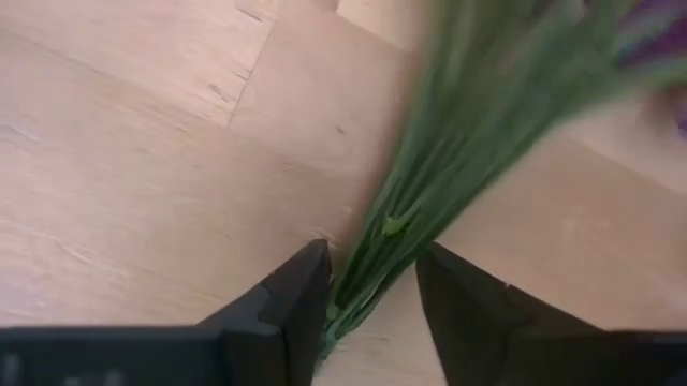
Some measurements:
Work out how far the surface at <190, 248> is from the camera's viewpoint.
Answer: 10.2 cm.
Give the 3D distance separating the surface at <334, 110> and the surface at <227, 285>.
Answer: 6.3 cm.
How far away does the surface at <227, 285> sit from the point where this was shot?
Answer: 10.4 cm.
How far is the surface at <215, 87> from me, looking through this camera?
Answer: 10.2 cm.
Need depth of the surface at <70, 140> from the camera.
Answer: 9.6 cm.
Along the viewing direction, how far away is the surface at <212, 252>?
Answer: 10.3 cm.
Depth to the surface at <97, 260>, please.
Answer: 9.8 cm.
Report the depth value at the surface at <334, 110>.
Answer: 10.7 cm.
